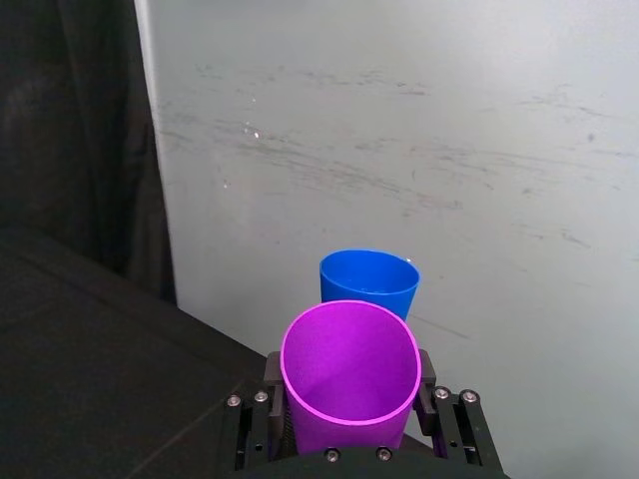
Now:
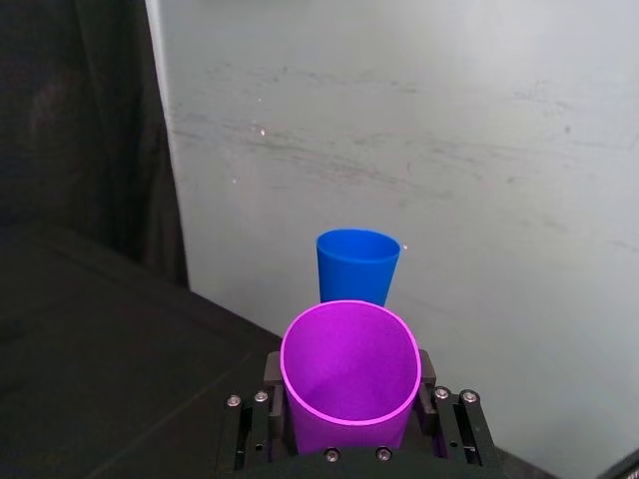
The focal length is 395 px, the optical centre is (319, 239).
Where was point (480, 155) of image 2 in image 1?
[493, 163]
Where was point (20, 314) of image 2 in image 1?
out of view
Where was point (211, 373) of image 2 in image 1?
[197, 407]
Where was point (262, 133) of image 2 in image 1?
[255, 135]
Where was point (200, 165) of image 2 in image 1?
[189, 168]
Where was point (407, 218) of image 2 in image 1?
[412, 229]
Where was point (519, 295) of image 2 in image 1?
[533, 315]
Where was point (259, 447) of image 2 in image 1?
on the gripper
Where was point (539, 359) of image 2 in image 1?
[553, 383]
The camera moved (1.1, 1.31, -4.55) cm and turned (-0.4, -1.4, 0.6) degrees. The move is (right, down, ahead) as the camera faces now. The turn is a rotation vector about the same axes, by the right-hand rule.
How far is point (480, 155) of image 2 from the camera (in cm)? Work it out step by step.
Match in image 1: (493, 163)
Lens distortion: small
Without the rotation = (493, 163) rotated by (0.4, 1.4, -0.6) degrees = (504, 157)
Shift in x = 504 − 480 = 24 px
Pixels from centre = 504 − 319 = 185 px
Depth = (focal length × move right − pixels from centre × move ahead) / shift = (395 × 1.1 − 185 × (-4.55)) / 24 = (434.5 − (-841.75)) / 24 = 1276.25 / 24 = 53.2 cm
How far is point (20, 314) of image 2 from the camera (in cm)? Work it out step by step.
Match in image 1: out of view, so can't triangulate
Depth by eye ≈ 48.0 cm
